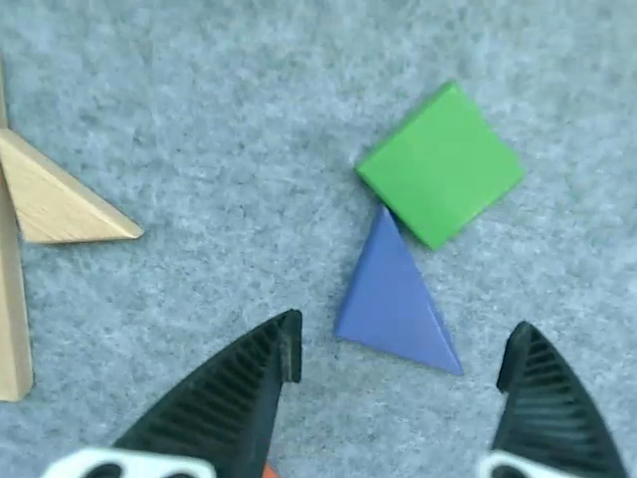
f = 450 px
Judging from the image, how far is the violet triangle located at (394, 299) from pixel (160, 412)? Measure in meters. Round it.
0.08 meters

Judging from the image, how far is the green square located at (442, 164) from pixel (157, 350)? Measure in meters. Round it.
0.12 meters

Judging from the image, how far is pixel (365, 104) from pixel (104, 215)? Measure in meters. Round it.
0.08 meters

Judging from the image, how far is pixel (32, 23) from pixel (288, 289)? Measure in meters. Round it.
0.11 meters

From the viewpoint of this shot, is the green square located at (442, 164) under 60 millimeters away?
nope

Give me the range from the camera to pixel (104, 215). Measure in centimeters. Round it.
13 centimeters

